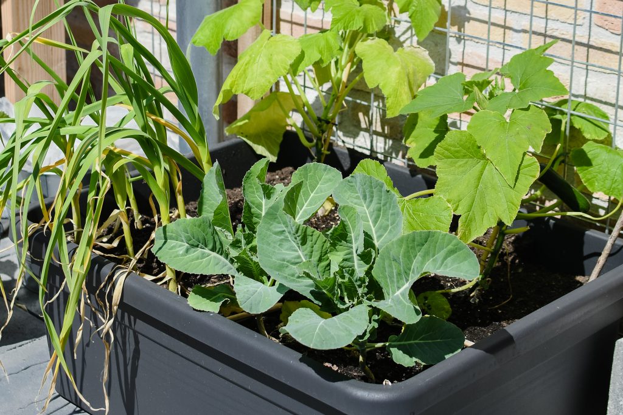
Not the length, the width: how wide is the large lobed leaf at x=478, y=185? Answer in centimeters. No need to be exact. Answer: Somewhere near 15 cm.
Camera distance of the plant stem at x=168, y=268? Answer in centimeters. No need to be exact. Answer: 167 cm or so.
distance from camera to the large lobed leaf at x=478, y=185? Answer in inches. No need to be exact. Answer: Its depth is about 63 in.
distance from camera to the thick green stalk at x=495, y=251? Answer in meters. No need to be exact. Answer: The thick green stalk at x=495, y=251 sits about 1.73 m away.
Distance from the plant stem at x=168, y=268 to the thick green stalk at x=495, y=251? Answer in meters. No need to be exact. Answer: 0.48 m
